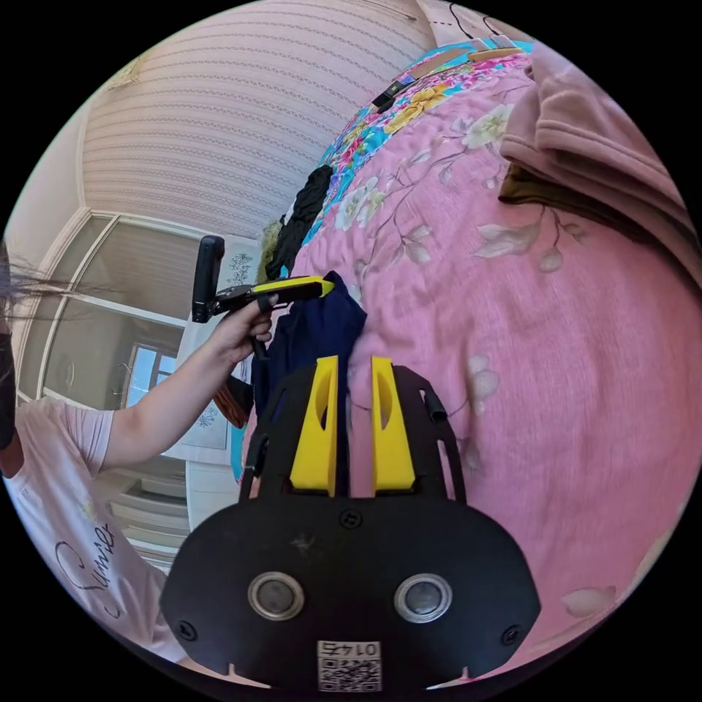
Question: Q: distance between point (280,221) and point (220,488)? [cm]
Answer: Estimated: 177.7 cm.

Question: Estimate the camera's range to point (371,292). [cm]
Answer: Maybe 22.2 cm.

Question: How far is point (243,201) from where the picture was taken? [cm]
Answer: Somewhere near 121.4 cm.

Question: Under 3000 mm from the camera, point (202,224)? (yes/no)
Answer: yes

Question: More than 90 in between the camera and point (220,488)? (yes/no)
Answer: no

